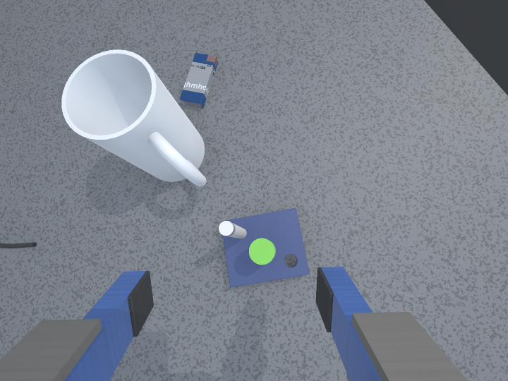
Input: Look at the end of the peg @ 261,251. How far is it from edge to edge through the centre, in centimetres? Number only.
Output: 2.0
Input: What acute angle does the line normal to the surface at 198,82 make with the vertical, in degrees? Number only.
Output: 0
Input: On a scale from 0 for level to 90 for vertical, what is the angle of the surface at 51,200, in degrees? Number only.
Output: 0
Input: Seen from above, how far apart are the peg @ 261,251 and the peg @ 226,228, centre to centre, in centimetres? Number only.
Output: 2.6
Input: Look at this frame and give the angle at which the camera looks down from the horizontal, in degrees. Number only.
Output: 76
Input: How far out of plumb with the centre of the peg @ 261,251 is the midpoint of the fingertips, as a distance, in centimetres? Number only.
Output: 2.1
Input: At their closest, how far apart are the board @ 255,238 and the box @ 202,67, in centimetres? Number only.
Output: 12.8
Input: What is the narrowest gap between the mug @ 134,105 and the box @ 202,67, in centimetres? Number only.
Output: 2.2
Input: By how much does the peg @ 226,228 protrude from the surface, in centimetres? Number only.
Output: 6.7
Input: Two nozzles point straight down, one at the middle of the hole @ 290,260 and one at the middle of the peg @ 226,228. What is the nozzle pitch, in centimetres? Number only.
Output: 5.0
